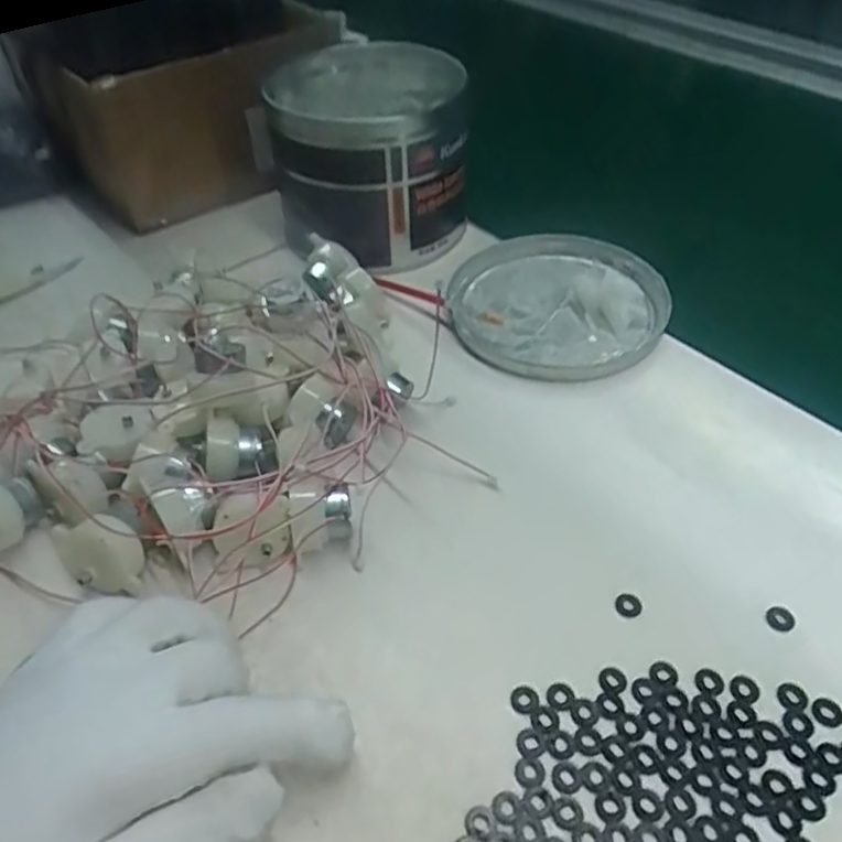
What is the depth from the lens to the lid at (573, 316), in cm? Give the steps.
Edge pixels: (447, 305), (672, 305)
Physical size parallel to the image plane ≈ 14.0 cm
Size in the image = 672 - 447 = 225 px
Focal length ≈ 730 px
Depth = focal length * physical size / size in the image = 730 * 14.0 / 225 = 45.4 cm
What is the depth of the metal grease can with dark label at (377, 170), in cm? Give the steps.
Edge pixels: (374, 41), (374, 272)
Physical size parallel to the image plane ≈ 16.1 cm
Size in the image = 272 - 41 = 231 px
Depth = focal length * physical size / size in the image = 730 * 16.1 / 231 = 50.9 cm
